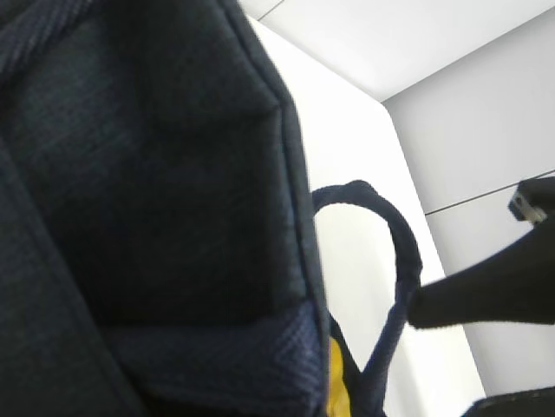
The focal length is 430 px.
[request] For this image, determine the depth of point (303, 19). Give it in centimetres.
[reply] About 54.2 cm
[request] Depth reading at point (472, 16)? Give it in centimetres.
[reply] About 64.1 cm
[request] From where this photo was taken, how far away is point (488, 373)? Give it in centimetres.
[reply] About 69.6 cm
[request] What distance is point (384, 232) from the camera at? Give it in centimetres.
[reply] About 60.6 cm
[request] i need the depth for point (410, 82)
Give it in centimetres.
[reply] About 79.3 cm
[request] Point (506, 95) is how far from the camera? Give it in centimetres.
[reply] About 71.2 cm
